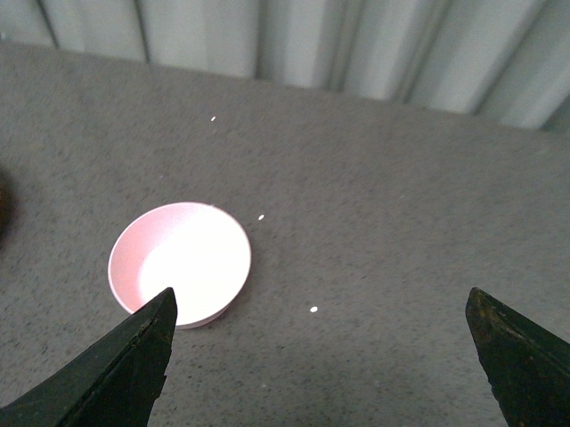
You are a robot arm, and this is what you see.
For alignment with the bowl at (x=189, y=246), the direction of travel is left.
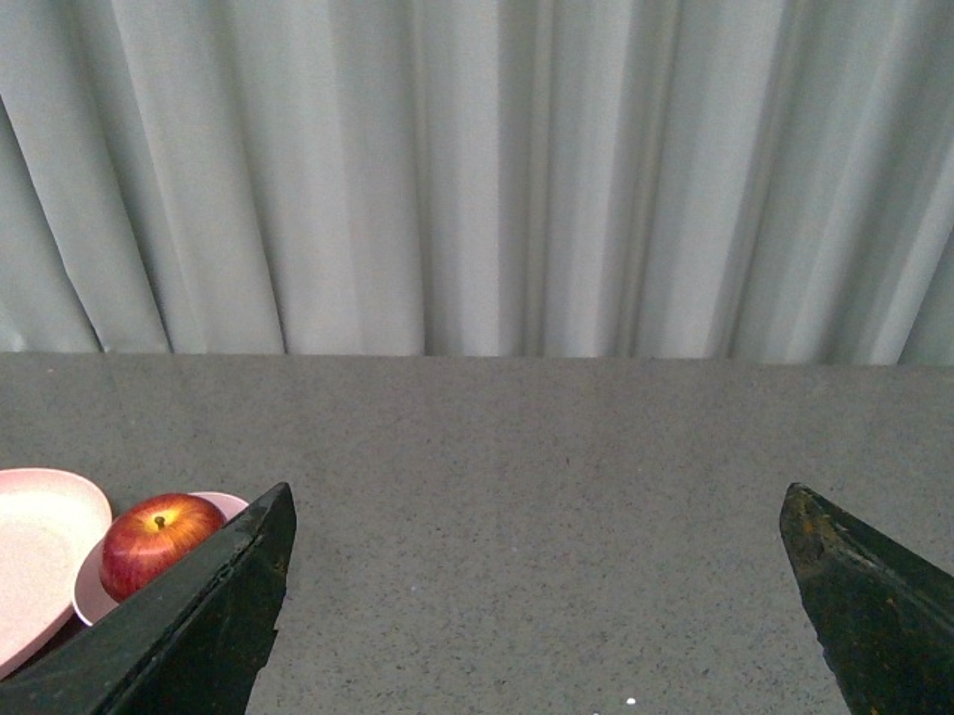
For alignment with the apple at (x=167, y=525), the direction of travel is left.
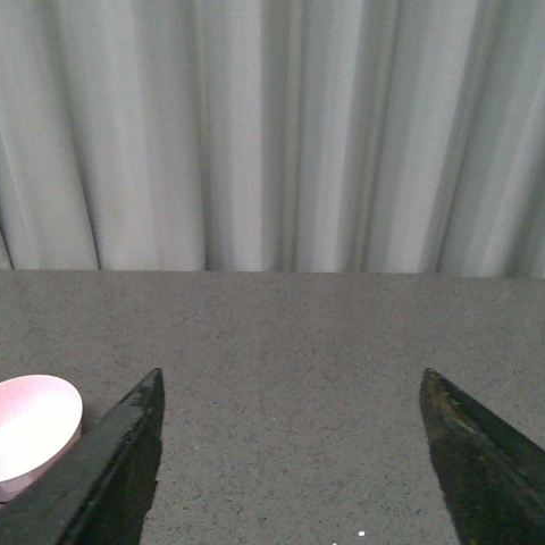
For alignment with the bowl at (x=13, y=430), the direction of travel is left.
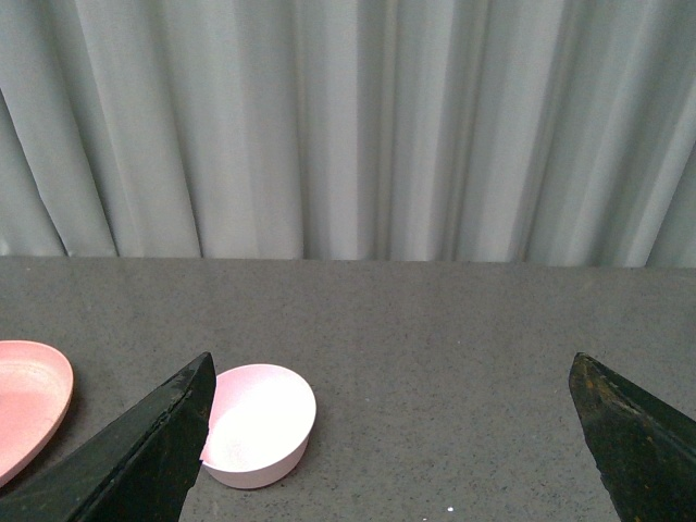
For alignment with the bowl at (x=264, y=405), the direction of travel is left.
